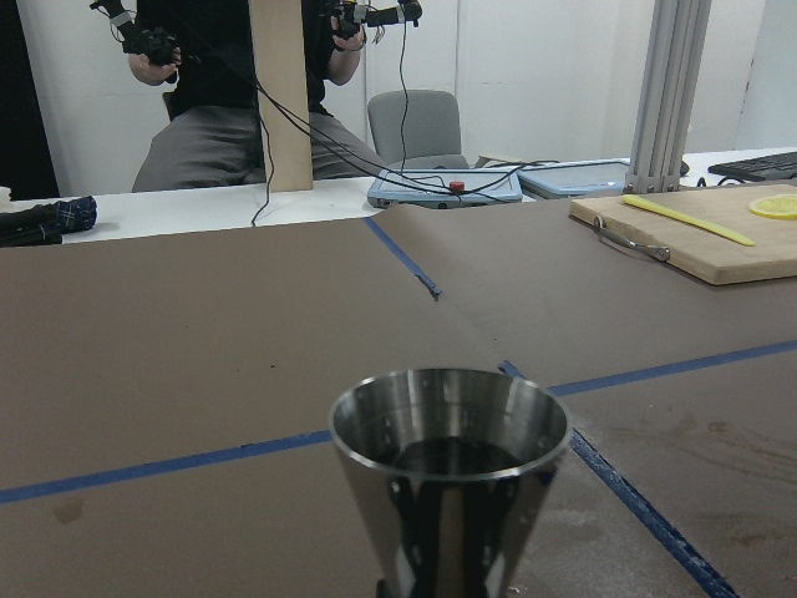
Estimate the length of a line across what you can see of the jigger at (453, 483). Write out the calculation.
True span ≈ 4.3 cm
Edges: (349, 483), (549, 483)
Span in the image = 549 - 349 = 200 px
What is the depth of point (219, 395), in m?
0.35
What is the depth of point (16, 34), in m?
1.92
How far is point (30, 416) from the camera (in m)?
0.33
